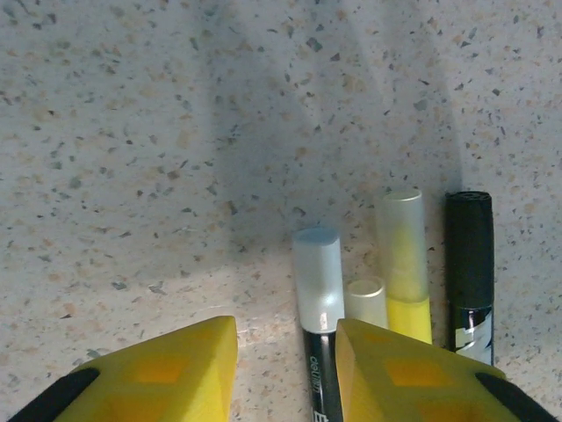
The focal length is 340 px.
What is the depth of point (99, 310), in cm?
11.2
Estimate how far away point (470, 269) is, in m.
0.114
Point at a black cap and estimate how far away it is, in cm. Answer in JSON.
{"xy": [469, 220], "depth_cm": 11.0}
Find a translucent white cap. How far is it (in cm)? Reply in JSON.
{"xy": [317, 255], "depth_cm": 10.5}
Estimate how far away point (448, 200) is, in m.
0.115
